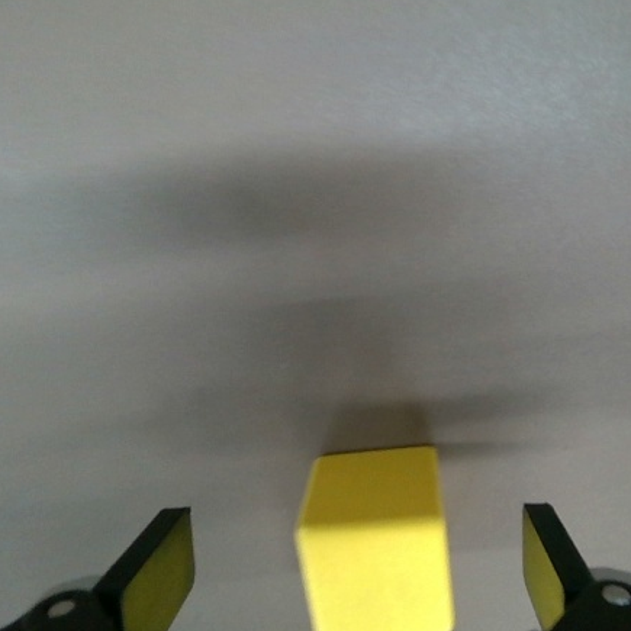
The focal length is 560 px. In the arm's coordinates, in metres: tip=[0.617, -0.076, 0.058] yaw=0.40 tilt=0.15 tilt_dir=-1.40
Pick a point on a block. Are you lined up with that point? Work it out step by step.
Block: pixel (374, 562)
Where the gripper would land: (371, 422)
Gap right in the image: about 0.004 m
Gap up in the image: about -0.027 m
Image right, in the arm's axes = (cos(yaw), sin(yaw)) = (cos(0.40), sin(0.40)) = (0.921, 0.389)
Image up, in the arm's axes = (-sin(yaw), cos(yaw)) = (-0.389, 0.921)
Move = gap right * image right + gap up * image up = 0.004 * (0.921, 0.389) + (-0.027) * (-0.389, 0.921) = (0.014, -0.023) m
New position = tip + move = (0.617, -0.076) + (0.014, -0.023) = (0.631, -0.099) m
Length of the move = sqrt(0.014^2 + (-0.023)^2) = 0.027 m
Lined up (within 0.02 m)? 0.027 >= 0.02, so no
